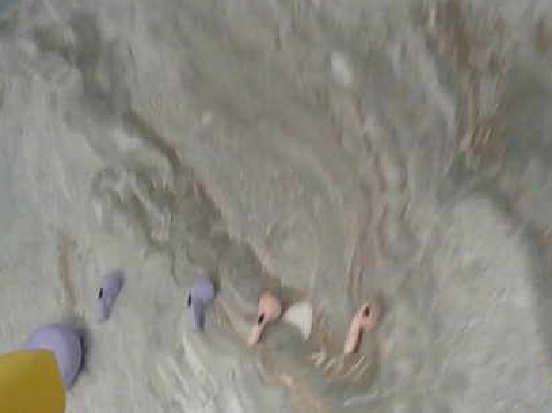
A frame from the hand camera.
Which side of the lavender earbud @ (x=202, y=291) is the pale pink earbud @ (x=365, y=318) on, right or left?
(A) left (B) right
B
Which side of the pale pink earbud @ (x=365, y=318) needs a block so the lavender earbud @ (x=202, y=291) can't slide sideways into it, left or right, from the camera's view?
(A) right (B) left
B
